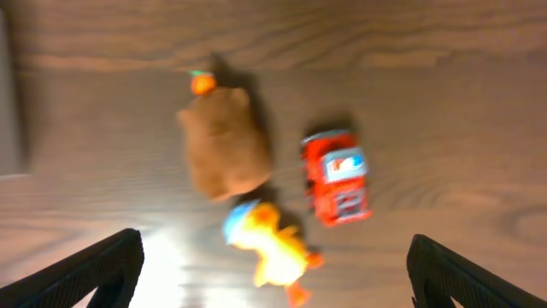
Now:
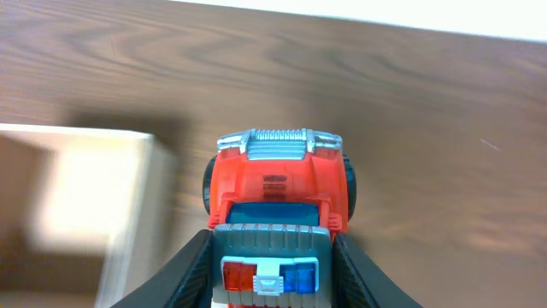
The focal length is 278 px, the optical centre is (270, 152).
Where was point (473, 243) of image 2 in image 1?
[369, 59]
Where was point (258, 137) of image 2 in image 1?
moved
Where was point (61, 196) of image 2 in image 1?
out of view
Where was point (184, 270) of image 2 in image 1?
on the gripper
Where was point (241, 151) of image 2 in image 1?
moved
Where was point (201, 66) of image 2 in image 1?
out of view
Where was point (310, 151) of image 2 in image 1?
moved
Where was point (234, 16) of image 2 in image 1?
out of view
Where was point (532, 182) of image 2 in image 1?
out of view
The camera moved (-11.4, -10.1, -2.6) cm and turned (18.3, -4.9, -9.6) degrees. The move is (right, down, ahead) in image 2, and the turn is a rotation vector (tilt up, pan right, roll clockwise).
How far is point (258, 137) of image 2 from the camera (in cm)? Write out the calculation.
Match in image 1: it moved, so can't triangulate
Estimated depth ≈ 10.3 cm
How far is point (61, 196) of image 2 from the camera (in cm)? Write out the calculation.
Match in image 1: out of view, so can't triangulate
Estimated depth ≈ 37.8 cm
